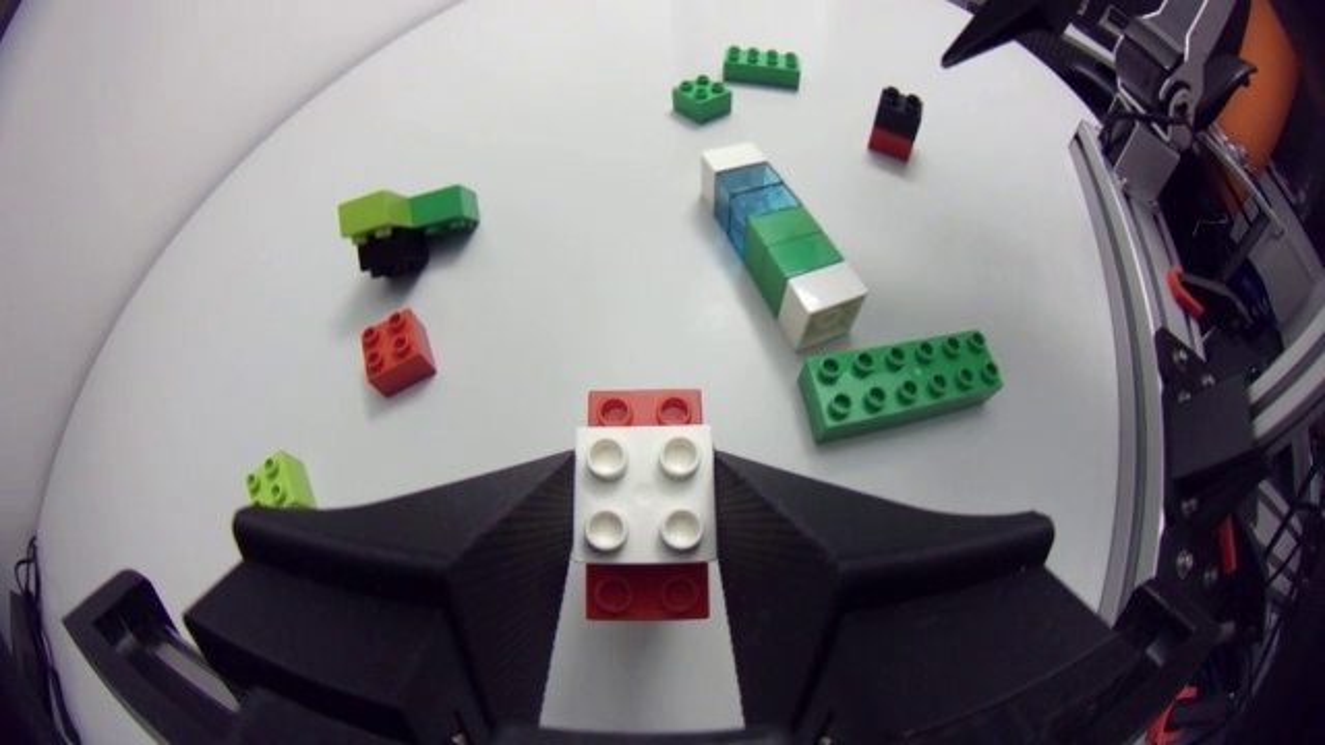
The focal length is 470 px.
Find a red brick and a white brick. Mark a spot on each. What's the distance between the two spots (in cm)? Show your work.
Red brick: pixel (644, 406), depth ≈ 12.5 cm
White brick: pixel (646, 508), depth ≈ 9.6 cm
Offset in the image plane ≈ 1.8 cm
Depth offset = 12.5 - 9.6 = 2.9 cm
Distance = √(offset in the image plane² + depth offset²) = √(1.8² + 2.9²) = 3.4 cm
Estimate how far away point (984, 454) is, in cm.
16.9
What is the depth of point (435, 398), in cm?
21.0
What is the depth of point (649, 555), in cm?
9.2
